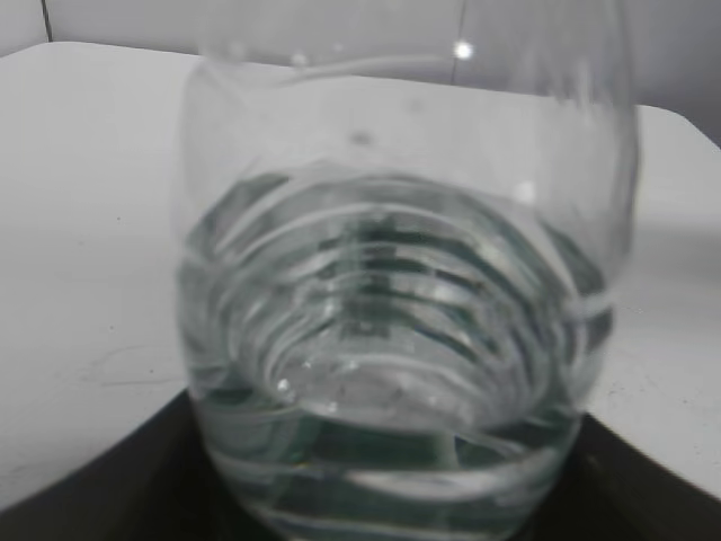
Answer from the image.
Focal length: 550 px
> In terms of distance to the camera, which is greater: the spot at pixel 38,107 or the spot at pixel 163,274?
spot at pixel 38,107
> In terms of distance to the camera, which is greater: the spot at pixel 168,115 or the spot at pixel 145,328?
spot at pixel 168,115
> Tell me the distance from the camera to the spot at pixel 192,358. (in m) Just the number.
0.181
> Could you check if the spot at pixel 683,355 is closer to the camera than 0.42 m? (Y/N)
Y
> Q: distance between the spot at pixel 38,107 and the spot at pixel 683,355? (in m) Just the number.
0.392
